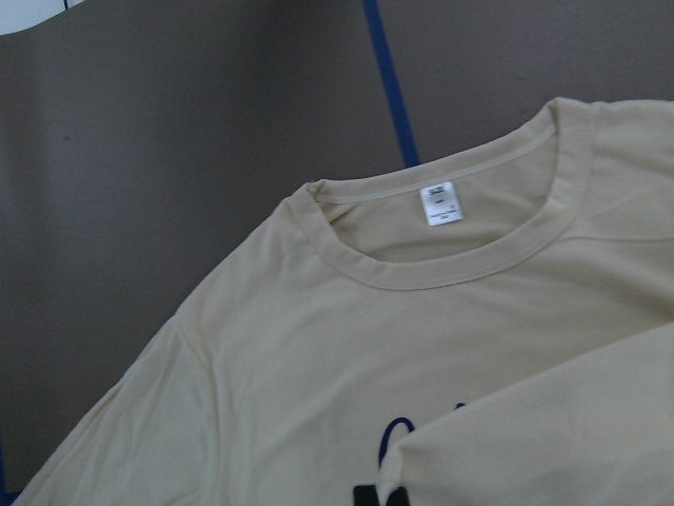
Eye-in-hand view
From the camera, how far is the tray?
Can't see any tray.
Give me the direct distance from the spot at [516, 325] to the neck label seen at [440, 203].
88 millimeters.
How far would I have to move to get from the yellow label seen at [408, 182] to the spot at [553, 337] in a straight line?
Can't see any yellow label.
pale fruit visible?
No.
How far into the scene is the spot at [540, 367], counting from the camera?
283 millimeters.
How far is the spot at [375, 130] from me, looking through this camera?
333 millimeters.
